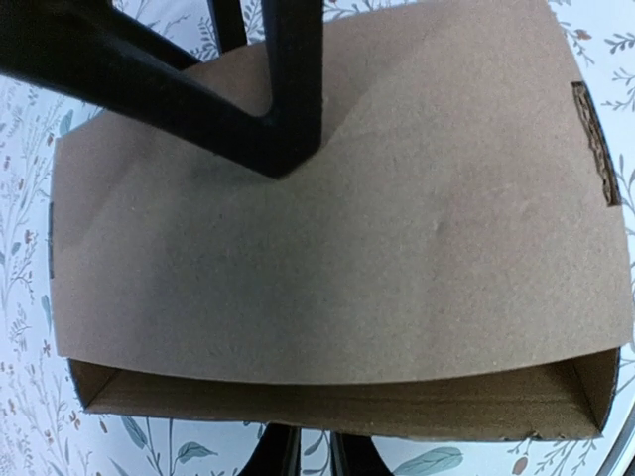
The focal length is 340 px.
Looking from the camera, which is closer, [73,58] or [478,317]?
[73,58]

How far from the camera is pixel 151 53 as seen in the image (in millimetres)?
95

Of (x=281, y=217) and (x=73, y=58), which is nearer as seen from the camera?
(x=73, y=58)

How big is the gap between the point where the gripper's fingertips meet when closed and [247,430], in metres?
0.055

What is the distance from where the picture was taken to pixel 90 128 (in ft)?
0.338

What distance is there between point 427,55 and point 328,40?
0.025 metres

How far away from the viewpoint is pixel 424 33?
0.225 ft

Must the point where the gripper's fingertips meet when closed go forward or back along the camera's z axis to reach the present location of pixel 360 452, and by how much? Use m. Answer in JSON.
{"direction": "back", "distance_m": 0.030}

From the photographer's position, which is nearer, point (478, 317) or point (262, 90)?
point (478, 317)

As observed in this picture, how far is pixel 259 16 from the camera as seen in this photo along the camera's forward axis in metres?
0.148

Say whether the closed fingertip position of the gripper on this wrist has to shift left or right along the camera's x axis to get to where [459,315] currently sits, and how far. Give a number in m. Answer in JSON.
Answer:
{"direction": "right", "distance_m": 0.029}

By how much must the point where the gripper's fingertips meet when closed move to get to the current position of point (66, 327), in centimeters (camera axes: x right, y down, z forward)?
(-9.0, -1.8, 0.4)

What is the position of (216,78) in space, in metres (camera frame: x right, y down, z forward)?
(-0.029, -0.045, 0.089)

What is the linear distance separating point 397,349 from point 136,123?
0.099 m

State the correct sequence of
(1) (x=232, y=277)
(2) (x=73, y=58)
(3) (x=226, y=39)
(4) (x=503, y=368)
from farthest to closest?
(3) (x=226, y=39) → (1) (x=232, y=277) → (4) (x=503, y=368) → (2) (x=73, y=58)

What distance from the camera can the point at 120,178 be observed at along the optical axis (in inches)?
3.70

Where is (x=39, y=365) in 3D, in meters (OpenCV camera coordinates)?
(-0.207, 0.100, 0.182)

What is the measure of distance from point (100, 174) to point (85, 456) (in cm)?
20.4

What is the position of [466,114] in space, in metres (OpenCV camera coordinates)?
(0.032, -0.025, 0.064)

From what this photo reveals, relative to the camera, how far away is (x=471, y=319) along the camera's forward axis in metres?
0.061

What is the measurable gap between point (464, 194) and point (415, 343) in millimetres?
32

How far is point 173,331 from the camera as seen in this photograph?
8.2 centimetres

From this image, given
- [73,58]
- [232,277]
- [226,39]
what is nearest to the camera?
[73,58]

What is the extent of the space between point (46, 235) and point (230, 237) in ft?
0.658

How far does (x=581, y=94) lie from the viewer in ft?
0.181

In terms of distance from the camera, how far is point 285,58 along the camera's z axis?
0.056 m

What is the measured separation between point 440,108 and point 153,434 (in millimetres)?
190
